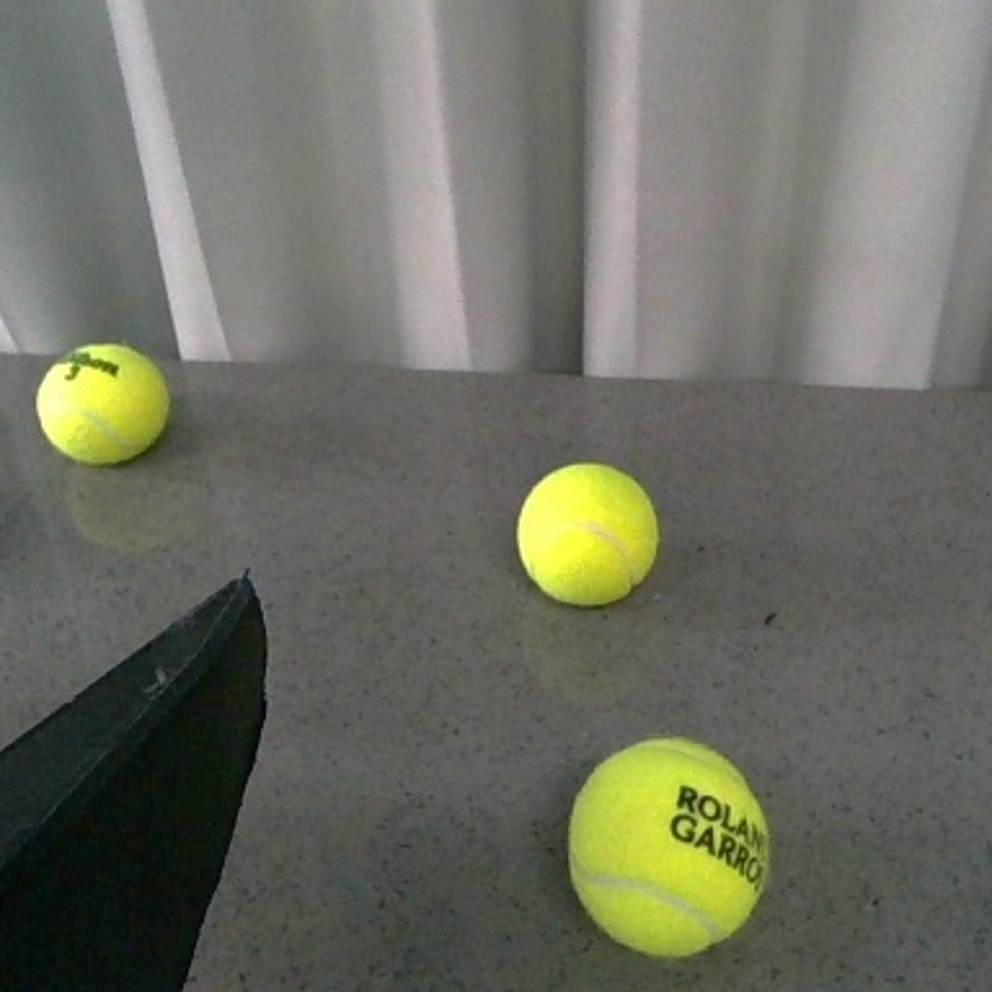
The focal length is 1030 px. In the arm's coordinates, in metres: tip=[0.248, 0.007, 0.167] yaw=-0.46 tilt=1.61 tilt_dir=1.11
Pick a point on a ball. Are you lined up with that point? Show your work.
Ball: at (667, 848)
Where the gripper would land if it went straight down: below the picture
Gap right in the picture: about 0.009 m
Gap up in the picture: about 0.136 m
Picture right, in the arm's axes = (cos(yaw), sin(yaw)) = (cos(-0.46), sin(-0.46)) = (0.896, -0.444)
Picture up, in the arm's axes = (-sin(yaw), cos(yaw)) = (0.444, 0.896)
Move = gap right * picture right + gap up * picture up = 0.009 * (0.896, -0.444) + 0.136 * (0.444, 0.896) = (0.068, 0.118) m
Goal = tip + move = (0.248, 0.007) + (0.068, 0.118) = (0.316, 0.125) m
Distance to move = sqrt(0.068^2 + 0.118^2) = 0.136 m
Lined up (within 0.02 m)? 0.136 >= 0.02, so no
